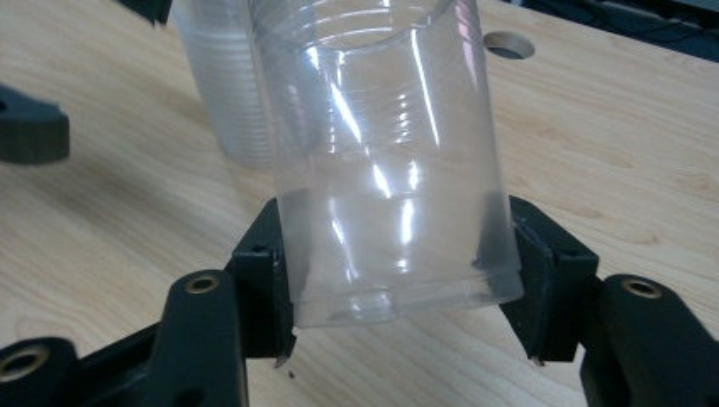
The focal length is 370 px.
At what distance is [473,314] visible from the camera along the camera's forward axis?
0.188 metres

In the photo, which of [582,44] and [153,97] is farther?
[582,44]

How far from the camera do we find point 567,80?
0.318m

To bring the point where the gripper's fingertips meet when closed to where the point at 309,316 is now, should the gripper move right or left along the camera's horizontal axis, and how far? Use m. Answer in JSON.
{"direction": "left", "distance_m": 0.019}

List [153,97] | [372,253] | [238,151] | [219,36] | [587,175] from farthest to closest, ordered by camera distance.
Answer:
1. [153,97]
2. [587,175]
3. [238,151]
4. [219,36]
5. [372,253]

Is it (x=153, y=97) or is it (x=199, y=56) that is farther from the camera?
(x=153, y=97)

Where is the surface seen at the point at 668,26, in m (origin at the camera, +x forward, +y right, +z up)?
(1.616, 1.366, 0.779)

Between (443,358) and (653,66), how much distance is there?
0.347 m

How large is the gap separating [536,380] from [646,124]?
234mm

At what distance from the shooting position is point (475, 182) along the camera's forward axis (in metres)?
0.076

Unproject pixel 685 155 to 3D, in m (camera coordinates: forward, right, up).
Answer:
(0.268, 0.239, 0.035)

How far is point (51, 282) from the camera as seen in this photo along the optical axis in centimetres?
18.8

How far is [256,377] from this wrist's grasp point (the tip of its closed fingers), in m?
0.105

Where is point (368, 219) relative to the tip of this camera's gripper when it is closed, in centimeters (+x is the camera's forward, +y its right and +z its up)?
(-4.0, -0.7, 0.3)

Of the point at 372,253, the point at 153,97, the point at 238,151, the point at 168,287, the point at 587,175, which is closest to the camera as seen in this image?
the point at 372,253

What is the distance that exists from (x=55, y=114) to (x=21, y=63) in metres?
0.307

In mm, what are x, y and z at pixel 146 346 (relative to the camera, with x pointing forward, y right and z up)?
(66, -38, -26)

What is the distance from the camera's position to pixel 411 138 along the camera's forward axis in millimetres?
72

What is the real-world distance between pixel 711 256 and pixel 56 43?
20.08 inches

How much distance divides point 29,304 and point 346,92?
20.7cm

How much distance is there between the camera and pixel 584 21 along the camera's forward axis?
64.22 inches

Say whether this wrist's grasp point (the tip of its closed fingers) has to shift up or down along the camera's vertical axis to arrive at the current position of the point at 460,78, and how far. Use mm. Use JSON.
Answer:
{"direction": "up", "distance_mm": 32}

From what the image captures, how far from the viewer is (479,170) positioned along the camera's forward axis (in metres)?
0.076

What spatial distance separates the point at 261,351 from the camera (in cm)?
7.6

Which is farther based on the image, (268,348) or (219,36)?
(219,36)

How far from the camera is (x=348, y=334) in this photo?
0.179 metres
